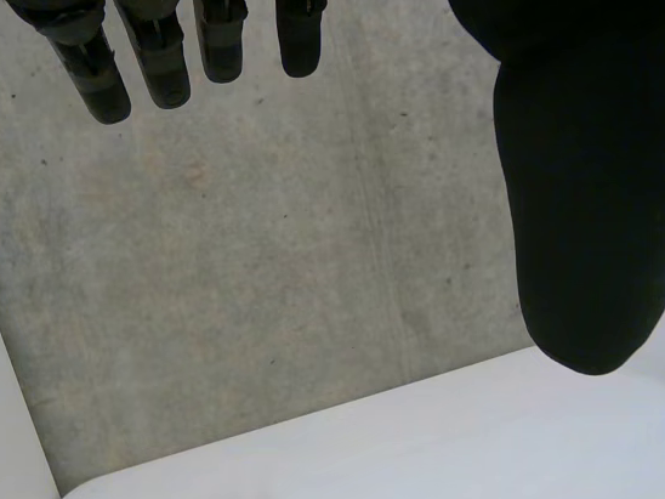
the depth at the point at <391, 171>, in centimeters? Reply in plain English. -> In camera coordinates, the point at <391, 171> has a depth of 74.4 centimeters.
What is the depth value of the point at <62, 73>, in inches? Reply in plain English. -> Relative to the camera, the point at <62, 73> sits at a depth of 25.0 inches.
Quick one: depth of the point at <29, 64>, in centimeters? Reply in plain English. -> The distance from the camera to the point at <29, 64> is 62.8 centimeters.
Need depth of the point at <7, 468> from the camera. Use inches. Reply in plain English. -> Looking through the camera, the point at <7, 468> is about 23.1 inches away.
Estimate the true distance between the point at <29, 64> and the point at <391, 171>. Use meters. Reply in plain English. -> The straight-line distance between the point at <29, 64> and the point at <391, 171> is 0.529 meters.
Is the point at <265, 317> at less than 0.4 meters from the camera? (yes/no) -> No
